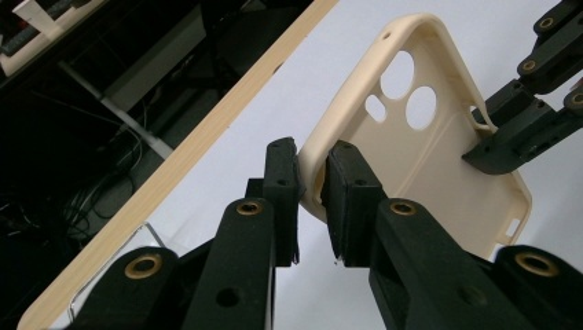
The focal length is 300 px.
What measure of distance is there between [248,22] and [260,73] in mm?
721

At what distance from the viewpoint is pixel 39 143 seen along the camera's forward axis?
4.549 ft

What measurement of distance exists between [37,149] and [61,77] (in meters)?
0.370

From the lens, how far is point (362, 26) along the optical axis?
44.8cm

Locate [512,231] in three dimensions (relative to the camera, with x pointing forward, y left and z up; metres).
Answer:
(0.192, -0.143, -0.043)

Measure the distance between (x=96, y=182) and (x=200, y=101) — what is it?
0.754 meters

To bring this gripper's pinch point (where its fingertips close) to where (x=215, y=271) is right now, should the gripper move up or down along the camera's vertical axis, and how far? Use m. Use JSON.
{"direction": "down", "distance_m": 0.018}

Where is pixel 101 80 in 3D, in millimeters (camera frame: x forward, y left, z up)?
(1495, 960, 429)

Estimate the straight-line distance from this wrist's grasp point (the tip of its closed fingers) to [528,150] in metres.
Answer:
0.103

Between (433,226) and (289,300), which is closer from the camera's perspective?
(433,226)

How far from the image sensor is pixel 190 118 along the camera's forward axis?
1.694 meters

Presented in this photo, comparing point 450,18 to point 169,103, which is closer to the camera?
point 450,18

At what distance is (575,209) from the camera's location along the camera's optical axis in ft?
0.714

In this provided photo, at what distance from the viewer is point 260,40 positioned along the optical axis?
1.020m

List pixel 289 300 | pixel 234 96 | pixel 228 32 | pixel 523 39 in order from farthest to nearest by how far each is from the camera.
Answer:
pixel 228 32 > pixel 234 96 > pixel 523 39 > pixel 289 300

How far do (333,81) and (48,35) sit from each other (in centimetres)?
112.6

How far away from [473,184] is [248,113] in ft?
1.109

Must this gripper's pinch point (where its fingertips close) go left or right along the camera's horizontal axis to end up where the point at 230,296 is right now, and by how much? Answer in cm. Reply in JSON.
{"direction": "left", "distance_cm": 2.1}

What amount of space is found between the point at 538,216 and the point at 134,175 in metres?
1.730

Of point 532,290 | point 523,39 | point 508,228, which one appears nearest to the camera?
point 532,290

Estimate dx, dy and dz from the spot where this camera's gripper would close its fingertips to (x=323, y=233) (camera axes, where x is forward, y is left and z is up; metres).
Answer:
(0.177, -0.022, -0.063)

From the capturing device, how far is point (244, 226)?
0.068 metres

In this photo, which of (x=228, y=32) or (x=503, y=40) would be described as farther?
(x=228, y=32)

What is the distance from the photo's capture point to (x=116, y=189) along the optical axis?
5.274 feet

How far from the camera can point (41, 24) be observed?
1003 millimetres

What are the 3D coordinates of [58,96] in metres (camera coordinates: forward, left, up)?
(1.489, 1.172, 0.345)

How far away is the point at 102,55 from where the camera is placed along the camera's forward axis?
1496mm
